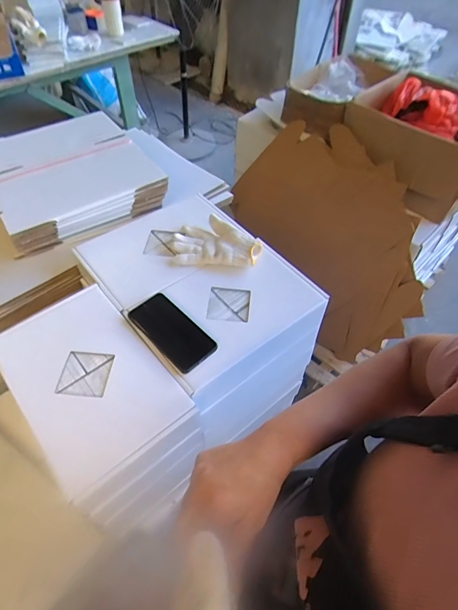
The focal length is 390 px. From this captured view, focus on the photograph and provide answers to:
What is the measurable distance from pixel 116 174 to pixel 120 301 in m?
0.34

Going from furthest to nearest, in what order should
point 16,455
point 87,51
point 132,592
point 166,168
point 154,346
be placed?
point 87,51, point 166,168, point 132,592, point 16,455, point 154,346

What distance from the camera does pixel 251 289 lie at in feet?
2.56

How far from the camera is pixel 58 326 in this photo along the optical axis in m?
0.71

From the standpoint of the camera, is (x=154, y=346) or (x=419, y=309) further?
(x=419, y=309)

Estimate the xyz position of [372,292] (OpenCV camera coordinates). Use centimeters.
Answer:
(50.5, -4.5, 136.2)

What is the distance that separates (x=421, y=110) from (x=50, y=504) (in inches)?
66.68

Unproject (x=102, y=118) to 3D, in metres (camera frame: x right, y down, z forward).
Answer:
(-0.308, -0.455, 0.946)

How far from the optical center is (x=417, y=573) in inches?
9.03

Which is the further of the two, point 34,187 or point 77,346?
point 34,187

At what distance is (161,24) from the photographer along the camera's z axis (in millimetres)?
2027

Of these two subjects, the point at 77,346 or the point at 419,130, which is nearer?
the point at 77,346

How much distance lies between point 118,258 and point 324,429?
0.59m

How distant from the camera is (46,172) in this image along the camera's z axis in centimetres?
87.0

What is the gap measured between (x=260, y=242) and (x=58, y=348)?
1.487 feet

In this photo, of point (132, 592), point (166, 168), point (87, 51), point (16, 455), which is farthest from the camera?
point (87, 51)

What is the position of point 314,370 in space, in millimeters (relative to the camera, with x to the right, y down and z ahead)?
(341, 261, 1547)

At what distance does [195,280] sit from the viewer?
78.2cm

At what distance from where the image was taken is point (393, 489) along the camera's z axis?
27.8 centimetres

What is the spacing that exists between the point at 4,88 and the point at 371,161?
1447 millimetres

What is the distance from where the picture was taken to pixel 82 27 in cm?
172.3

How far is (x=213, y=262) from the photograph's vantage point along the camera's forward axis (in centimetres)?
79.8

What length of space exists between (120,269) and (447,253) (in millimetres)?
1542
